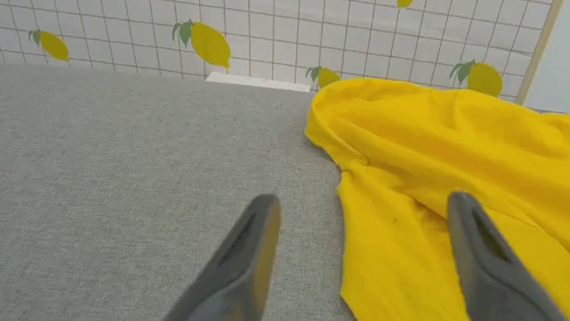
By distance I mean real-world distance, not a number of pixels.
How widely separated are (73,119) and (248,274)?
31.9 cm

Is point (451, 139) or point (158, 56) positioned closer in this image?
point (451, 139)

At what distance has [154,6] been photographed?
0.910 m

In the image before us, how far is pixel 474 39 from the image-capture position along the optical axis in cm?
83.4

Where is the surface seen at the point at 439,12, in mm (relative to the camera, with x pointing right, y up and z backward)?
(306, 295, -817)

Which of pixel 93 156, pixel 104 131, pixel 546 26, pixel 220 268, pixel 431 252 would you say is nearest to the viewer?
pixel 220 268

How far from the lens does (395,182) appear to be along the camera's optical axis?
0.272 meters

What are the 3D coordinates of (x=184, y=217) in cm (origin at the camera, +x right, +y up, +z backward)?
(-5.8, -3.4, -26.0)

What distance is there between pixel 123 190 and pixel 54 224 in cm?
4.1

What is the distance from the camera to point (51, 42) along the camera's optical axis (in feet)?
3.259

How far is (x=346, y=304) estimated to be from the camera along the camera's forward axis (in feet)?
0.688

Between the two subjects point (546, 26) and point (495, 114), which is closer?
point (495, 114)

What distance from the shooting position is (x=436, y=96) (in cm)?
37.1

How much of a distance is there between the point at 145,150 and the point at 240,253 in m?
0.249

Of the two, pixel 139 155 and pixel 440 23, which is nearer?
pixel 139 155

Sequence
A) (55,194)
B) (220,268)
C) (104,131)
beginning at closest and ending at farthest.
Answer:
(220,268)
(55,194)
(104,131)

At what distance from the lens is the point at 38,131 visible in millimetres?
338

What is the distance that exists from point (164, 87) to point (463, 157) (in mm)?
287

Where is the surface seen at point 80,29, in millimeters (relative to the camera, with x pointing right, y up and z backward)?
(-423, 275, -965)

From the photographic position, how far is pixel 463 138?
304 mm

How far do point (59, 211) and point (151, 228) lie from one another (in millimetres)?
56

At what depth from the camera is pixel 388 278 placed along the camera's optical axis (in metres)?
0.210

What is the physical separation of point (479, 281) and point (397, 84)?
0.325m
